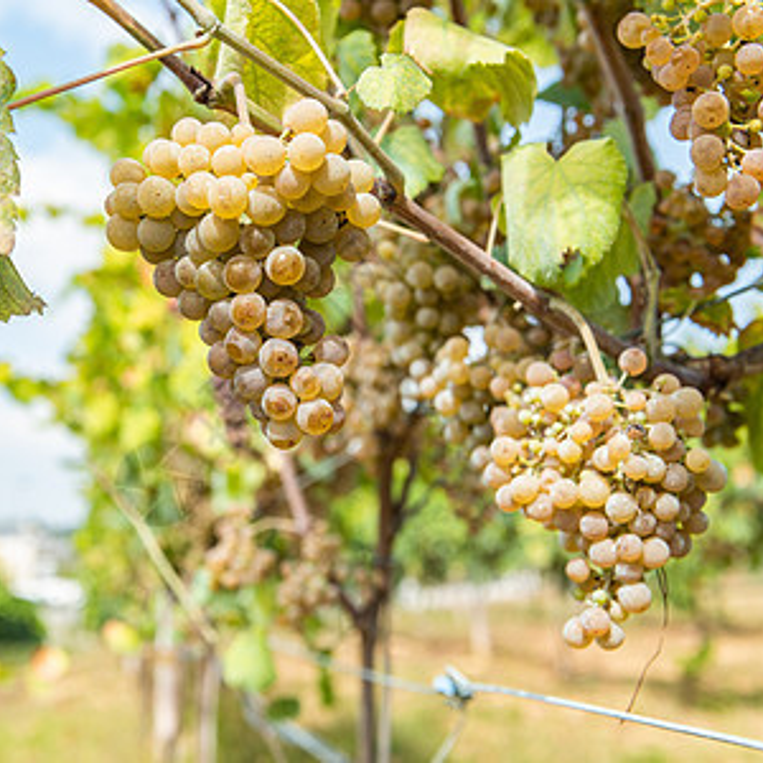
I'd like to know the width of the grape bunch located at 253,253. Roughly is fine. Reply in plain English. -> Looks like 9 cm.
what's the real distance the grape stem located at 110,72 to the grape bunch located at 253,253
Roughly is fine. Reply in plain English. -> Best guess: 8 cm.
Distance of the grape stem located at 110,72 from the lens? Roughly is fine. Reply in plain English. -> It's 40 cm away.
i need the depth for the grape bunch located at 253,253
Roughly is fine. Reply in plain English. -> Somewhere near 40 cm.
